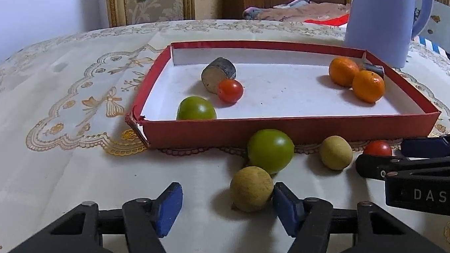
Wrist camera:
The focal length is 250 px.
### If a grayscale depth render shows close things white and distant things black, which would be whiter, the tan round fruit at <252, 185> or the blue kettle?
the tan round fruit

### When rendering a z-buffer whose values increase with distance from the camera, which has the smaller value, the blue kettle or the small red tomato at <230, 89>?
the small red tomato

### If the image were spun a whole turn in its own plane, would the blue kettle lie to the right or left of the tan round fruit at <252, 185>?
right

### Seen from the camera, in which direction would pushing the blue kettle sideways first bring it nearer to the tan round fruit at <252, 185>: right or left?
left

